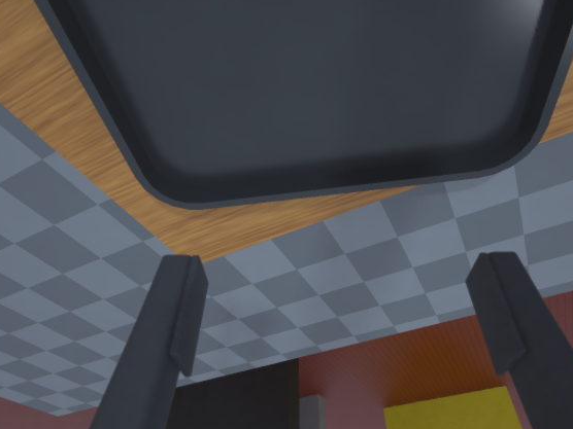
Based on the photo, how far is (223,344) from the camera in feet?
1.73

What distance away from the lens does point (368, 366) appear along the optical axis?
82.73 inches

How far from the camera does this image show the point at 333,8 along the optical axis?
228 millimetres

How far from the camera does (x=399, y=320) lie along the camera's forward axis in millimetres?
483

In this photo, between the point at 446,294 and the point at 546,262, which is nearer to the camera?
the point at 546,262

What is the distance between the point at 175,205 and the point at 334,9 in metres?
0.18

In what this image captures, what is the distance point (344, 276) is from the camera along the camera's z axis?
0.42 m

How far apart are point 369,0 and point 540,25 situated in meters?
0.10

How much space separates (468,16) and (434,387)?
250.8cm

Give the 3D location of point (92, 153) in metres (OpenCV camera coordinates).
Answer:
(-0.148, -0.046, 0.306)

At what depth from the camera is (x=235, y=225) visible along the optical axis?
0.36 meters

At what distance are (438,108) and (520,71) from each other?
0.177 feet

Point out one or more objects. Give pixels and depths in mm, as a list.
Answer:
- tray (316,77): 257 mm

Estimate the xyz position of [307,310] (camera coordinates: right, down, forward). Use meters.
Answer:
(0.025, 0.115, 0.466)

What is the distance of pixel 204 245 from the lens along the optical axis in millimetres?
381

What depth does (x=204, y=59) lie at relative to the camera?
0.820 feet

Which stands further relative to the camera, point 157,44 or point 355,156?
point 355,156
